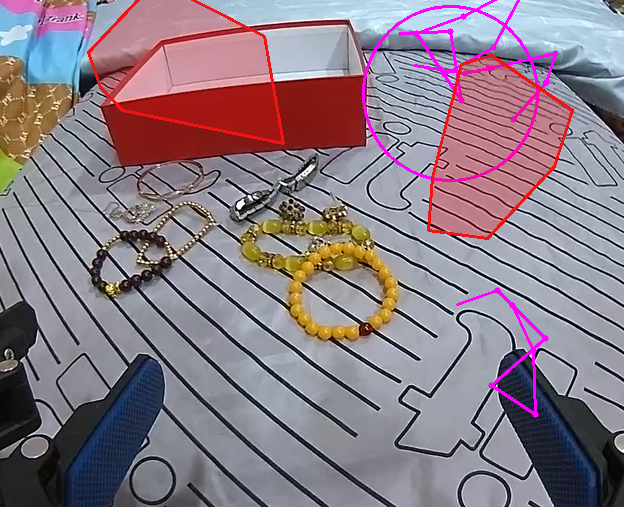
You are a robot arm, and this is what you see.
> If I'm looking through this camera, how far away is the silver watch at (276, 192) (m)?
0.307 m
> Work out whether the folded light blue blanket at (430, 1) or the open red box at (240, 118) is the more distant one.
the folded light blue blanket
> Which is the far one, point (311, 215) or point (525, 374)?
point (311, 215)
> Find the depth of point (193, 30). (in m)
0.529 m
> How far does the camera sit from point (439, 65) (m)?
0.470 m
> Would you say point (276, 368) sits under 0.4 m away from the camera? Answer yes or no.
yes
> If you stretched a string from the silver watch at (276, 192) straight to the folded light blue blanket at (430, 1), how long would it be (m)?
0.540 m
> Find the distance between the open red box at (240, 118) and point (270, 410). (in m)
0.231 m
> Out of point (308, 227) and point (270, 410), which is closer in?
point (270, 410)
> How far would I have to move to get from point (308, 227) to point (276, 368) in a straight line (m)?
0.106 m
